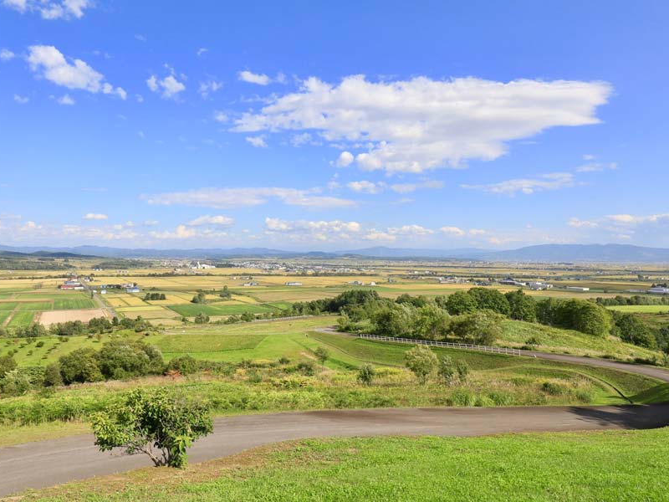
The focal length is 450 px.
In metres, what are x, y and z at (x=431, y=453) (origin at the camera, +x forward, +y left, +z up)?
(17.25, -3.50, -7.58)

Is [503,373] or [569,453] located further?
[503,373]

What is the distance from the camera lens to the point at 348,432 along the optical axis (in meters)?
22.8

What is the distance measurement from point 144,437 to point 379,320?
64.0 meters

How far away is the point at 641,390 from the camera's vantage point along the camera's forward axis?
1568 inches

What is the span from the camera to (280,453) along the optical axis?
17533mm

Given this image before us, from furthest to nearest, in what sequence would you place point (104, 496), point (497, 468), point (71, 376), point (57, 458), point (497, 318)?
point (497, 318)
point (71, 376)
point (57, 458)
point (497, 468)
point (104, 496)

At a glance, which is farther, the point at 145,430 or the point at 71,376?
the point at 71,376

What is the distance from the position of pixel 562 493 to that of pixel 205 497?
9.53 metres

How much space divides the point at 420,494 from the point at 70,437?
1787 cm

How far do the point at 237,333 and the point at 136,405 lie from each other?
62.0 metres

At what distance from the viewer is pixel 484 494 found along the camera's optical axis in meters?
12.4

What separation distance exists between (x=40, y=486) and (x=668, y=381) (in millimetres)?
45759

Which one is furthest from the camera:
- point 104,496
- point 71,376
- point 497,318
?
point 497,318

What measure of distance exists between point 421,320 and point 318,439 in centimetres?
5176

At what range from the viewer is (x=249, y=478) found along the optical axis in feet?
46.8

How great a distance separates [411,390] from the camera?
33.5 metres

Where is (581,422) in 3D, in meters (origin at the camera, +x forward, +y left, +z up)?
(26.73, -13.48, -9.56)

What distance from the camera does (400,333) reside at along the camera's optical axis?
72067mm

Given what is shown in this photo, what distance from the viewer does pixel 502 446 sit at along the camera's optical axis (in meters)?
18.4

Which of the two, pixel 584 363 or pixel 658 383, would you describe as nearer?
pixel 658 383

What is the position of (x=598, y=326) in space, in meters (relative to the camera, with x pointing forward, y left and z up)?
(82.30, -44.15, -13.03)

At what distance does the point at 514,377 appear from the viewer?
43.4m
